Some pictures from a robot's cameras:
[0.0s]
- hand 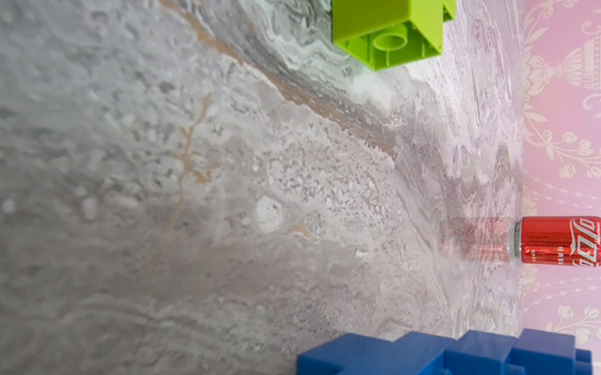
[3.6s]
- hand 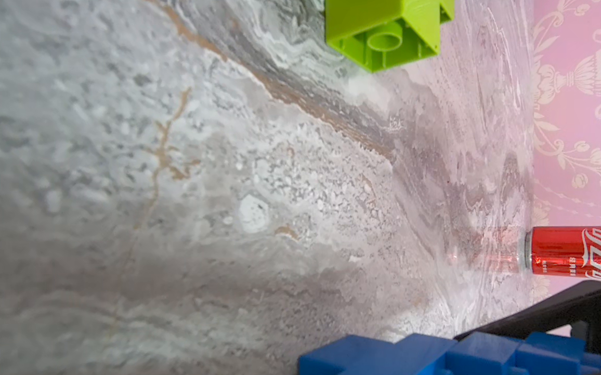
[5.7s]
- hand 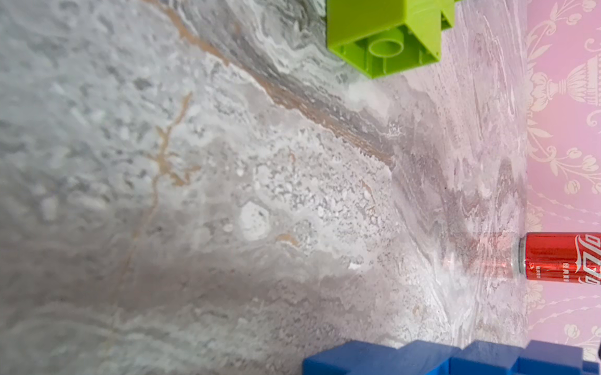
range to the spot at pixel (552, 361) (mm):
101
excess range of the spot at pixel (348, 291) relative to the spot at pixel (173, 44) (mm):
43
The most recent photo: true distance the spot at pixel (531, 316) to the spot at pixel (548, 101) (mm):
363
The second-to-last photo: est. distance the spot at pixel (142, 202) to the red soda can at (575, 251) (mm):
505
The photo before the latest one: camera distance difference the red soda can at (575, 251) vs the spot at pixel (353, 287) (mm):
257
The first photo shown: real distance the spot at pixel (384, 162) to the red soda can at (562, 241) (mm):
406
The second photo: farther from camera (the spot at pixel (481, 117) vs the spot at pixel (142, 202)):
spot at pixel (481, 117)
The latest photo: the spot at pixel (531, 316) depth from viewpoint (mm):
554
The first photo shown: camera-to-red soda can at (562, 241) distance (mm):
413
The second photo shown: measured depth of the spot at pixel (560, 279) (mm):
520
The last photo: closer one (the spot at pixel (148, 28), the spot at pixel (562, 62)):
spot at pixel (148, 28)
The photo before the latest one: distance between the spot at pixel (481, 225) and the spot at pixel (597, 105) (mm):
443
